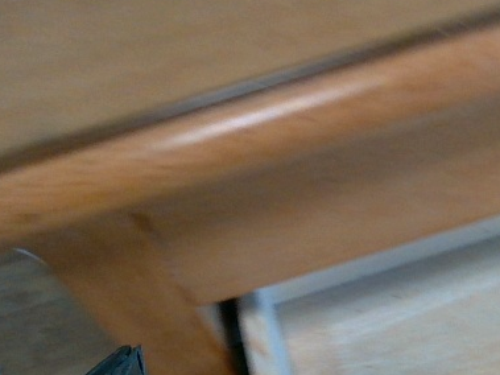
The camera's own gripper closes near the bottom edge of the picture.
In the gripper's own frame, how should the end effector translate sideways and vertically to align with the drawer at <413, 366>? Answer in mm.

59 right, then 142 down

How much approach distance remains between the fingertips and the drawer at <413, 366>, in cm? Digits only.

16.4

